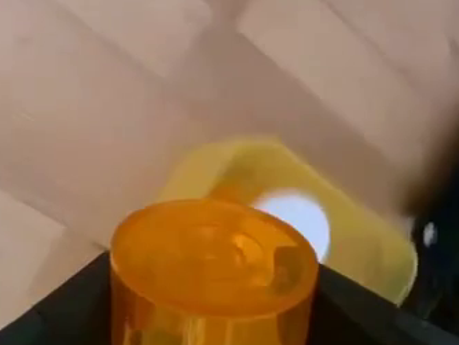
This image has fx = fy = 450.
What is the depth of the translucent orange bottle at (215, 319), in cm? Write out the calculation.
Physical size ~ 3.6 cm
Edges: (113, 319), (308, 319)
Size in pixels = 308 - 113 = 195 px
Distance = focal length * physical size / size in pixels = 450 * 3.6 / 195 = 8.3 cm
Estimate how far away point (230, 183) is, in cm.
24.7
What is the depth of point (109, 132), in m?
0.234
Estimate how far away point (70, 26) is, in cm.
21.9
